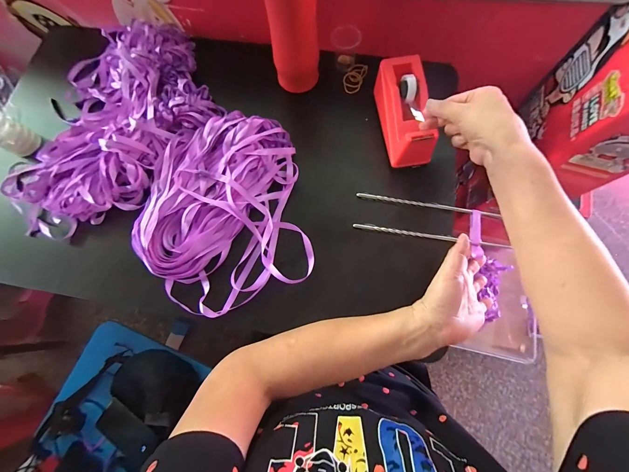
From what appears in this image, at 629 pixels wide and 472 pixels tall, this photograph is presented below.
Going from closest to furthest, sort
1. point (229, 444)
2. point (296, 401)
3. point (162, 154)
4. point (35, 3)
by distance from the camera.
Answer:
point (229, 444), point (296, 401), point (162, 154), point (35, 3)

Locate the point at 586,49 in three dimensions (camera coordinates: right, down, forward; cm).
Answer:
(42.5, -29.1, 42.2)

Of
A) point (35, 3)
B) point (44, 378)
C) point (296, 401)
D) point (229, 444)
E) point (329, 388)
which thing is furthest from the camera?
point (44, 378)

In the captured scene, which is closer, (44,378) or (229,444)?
(229,444)

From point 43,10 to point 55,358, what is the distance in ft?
4.817

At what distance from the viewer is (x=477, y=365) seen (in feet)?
3.475

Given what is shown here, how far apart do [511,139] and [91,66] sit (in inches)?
27.16

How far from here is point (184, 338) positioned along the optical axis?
1.090 m

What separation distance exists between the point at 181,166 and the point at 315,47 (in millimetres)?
277

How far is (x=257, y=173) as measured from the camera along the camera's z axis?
0.413 metres

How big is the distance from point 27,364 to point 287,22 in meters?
1.754

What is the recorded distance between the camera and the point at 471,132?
0.304m

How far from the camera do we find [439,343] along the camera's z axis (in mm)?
319

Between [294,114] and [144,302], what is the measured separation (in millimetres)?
1188

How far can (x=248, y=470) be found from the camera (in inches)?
8.81

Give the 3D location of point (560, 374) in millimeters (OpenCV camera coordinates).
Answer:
(233, 131, 257)

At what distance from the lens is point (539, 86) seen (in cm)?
51.0

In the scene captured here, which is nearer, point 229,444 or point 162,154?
point 229,444

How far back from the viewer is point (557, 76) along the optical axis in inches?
18.68

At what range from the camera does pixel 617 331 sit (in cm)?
22.4

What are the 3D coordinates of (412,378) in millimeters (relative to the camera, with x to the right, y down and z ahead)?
(179, 259, 493)

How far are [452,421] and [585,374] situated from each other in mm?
138

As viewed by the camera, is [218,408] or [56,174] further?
[56,174]
